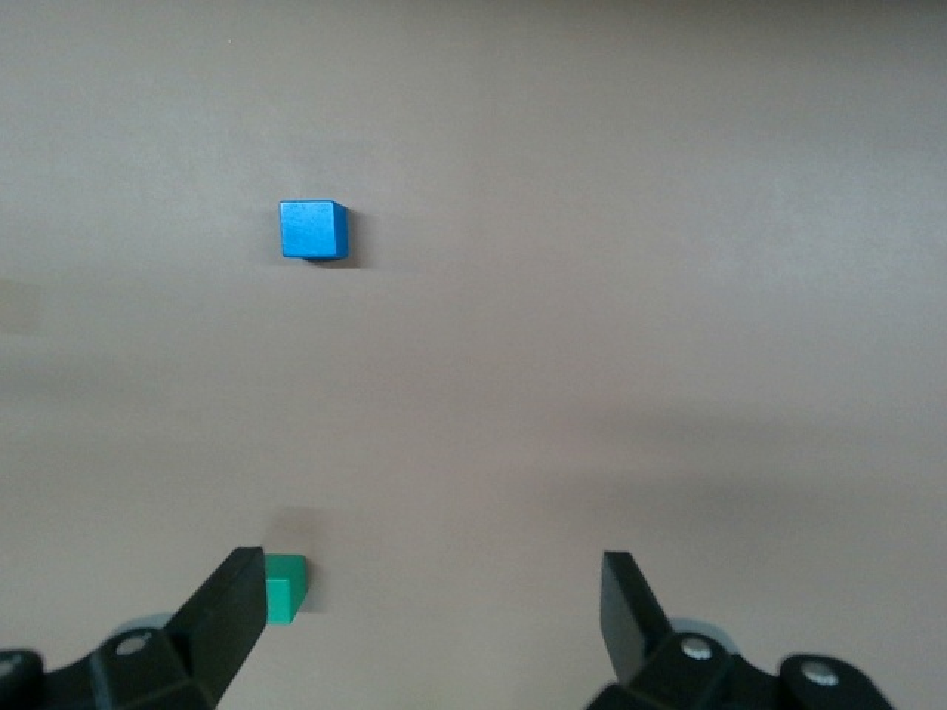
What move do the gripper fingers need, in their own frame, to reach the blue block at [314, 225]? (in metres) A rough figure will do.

0.13 left, 0.14 up and 0.36 forward

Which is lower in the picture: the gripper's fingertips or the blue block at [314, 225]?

the gripper's fingertips

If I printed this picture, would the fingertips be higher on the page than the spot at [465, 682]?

yes

